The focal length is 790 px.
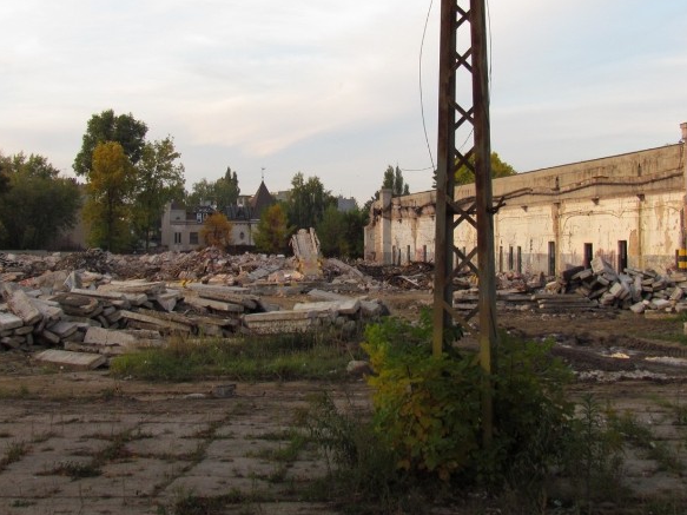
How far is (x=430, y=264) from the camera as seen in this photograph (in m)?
45.7

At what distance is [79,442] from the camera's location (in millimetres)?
8720

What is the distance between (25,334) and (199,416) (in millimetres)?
8230

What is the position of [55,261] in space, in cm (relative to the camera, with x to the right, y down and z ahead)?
(-1704, 20, 4687)

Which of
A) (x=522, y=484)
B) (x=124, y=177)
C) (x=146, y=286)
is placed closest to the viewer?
(x=522, y=484)

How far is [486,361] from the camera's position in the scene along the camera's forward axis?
6267mm

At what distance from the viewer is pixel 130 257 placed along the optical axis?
5834 centimetres

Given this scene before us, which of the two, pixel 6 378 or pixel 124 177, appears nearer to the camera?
pixel 6 378

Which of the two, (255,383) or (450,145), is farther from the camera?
(255,383)

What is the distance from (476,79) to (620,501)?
3.52 m

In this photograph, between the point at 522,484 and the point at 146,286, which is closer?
the point at 522,484

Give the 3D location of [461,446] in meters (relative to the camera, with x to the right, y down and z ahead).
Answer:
(0.89, 1.43, 6.15)

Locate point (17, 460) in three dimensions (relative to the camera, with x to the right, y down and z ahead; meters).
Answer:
(-3.23, 2.00, 7.93)

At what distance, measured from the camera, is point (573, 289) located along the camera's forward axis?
2668cm

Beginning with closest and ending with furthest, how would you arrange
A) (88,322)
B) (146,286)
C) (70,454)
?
(70,454), (88,322), (146,286)

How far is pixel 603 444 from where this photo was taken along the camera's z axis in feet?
22.2

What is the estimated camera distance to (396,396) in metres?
6.22

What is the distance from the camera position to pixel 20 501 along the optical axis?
21.5 feet

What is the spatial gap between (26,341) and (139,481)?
10.8m

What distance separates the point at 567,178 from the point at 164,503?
28.4 meters

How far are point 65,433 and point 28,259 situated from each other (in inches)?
1682

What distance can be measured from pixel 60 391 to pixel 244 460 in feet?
18.0

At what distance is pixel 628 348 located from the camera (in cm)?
1766
